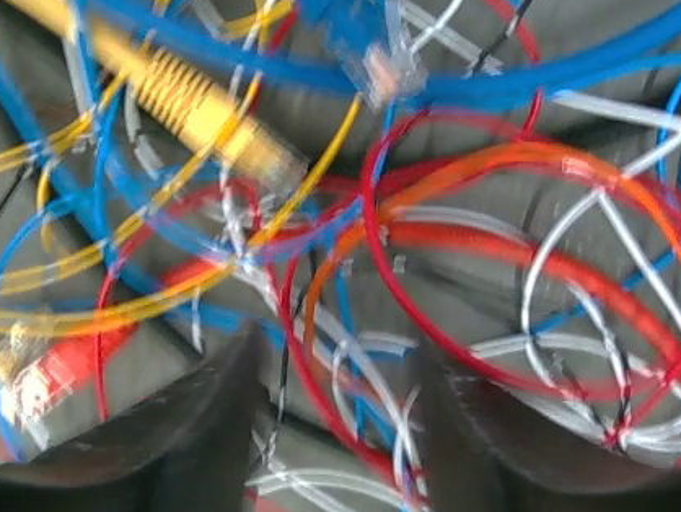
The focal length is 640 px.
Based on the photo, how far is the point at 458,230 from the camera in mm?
163

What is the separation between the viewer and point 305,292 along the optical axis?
170 millimetres

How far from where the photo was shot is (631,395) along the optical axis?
0.563ft

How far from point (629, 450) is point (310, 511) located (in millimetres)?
95

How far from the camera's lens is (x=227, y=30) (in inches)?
6.06

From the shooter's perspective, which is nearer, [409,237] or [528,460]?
[528,460]

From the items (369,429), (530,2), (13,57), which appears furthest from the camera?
(369,429)

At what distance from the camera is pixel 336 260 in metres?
0.164

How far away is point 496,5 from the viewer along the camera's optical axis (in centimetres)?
14.8

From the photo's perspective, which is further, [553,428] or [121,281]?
[121,281]

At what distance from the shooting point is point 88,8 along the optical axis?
0.141 metres

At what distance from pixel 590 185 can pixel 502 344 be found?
48 millimetres

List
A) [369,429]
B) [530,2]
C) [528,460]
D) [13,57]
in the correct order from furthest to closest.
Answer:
[369,429]
[13,57]
[530,2]
[528,460]

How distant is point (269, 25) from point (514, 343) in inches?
4.03

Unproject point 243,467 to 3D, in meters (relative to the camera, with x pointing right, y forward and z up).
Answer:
(-0.016, 0.109, -0.036)

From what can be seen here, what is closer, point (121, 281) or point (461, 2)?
point (461, 2)

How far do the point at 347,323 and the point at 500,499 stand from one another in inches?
4.44

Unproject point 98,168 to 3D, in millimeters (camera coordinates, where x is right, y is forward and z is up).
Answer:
(-60, 160, 22)

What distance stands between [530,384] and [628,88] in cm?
8.1

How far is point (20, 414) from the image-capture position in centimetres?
18.4

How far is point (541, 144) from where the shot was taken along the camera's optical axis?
0.487 feet

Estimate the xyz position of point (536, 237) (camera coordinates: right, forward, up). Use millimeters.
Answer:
(50, 162, 5)

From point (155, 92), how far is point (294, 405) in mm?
92
